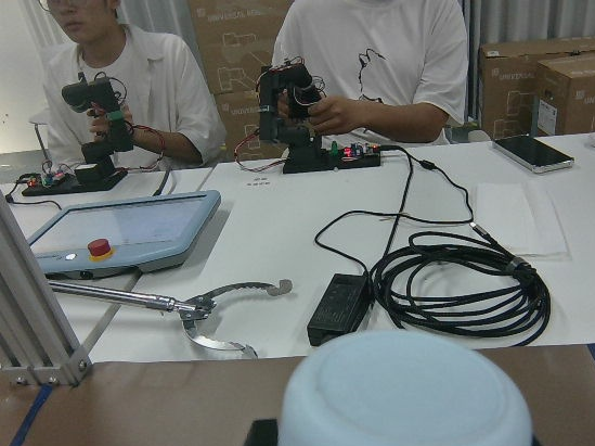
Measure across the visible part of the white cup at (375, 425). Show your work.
True size ~ 5.8 cm
Endpoints: (280, 425), (530, 425)
Apparent size = 530 - 280 = 250 px
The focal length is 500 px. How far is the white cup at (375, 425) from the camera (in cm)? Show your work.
Depth = focal length * true size / apparent size = 500 * 5.8 / 250 = 11.6 cm
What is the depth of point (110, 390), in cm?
44.3
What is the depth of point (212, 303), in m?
0.639
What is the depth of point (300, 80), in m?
1.046
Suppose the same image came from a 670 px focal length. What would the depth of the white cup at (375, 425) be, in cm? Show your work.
Depth = focal length * true size / apparent size = 670 * 5.8 / 250 = 15.5 cm
